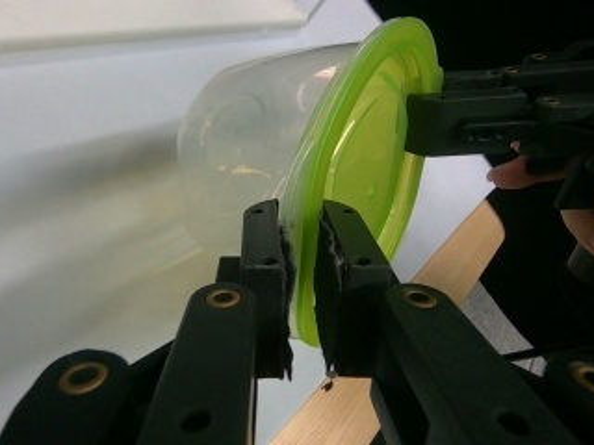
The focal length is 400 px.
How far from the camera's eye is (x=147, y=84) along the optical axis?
0.233 metres

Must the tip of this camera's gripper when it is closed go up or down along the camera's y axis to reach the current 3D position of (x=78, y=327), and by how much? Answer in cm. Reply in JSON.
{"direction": "down", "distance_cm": 3.5}

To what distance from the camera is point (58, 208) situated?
0.560ft

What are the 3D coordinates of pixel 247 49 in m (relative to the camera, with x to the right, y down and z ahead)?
(-0.039, -0.135, 0.310)

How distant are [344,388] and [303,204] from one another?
0.183 metres

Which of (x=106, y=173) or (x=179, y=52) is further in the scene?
(x=179, y=52)

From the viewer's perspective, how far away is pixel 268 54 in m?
0.323

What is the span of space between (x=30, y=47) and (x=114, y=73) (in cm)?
4.3

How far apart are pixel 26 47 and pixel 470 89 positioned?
207mm

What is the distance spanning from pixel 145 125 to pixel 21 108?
0.061 meters

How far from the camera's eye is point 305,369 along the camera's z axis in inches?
8.45

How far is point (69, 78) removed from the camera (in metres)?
0.202

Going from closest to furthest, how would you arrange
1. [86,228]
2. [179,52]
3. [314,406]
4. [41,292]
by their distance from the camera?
[41,292] < [86,228] < [314,406] < [179,52]

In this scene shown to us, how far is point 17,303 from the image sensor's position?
146 millimetres

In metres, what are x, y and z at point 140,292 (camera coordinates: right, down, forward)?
(-0.072, 0.032, 0.178)

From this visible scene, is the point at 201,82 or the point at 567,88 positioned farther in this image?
the point at 201,82

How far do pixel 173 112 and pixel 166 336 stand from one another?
13.3 centimetres

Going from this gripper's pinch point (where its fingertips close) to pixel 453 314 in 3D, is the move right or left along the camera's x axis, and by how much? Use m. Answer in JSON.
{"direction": "right", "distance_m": 0.026}

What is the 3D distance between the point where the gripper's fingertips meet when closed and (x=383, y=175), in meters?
0.072

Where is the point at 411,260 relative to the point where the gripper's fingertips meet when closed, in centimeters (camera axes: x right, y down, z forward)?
(8.7, 2.1, 20.2)

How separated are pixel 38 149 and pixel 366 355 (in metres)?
0.176

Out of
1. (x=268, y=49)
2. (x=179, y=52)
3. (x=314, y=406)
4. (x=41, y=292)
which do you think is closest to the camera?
(x=41, y=292)

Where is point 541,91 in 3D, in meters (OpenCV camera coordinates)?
(0.101, -0.054, 0.176)

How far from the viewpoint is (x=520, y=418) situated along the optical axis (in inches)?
1.91

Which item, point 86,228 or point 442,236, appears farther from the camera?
point 442,236

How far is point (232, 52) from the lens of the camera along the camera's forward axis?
296 mm

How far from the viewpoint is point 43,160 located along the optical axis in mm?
176
